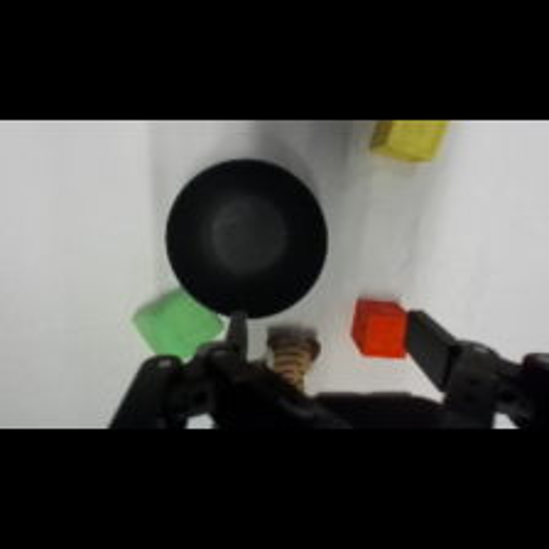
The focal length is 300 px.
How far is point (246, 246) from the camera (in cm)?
38.6
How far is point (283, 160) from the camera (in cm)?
35.7
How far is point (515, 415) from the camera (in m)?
0.104
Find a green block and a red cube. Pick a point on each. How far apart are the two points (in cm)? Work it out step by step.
Green block: pixel (175, 324), depth: about 37.5 cm
Red cube: pixel (378, 327), depth: about 36.5 cm
Offset across the image: about 25.4 cm
Depth offset = 37.5 - 36.5 = 1.0 cm
Total distance = sqrt(offset across the image^2 + depth offset^2) = sqrt(25.4^2 + 1.0^2) = 25.4 cm
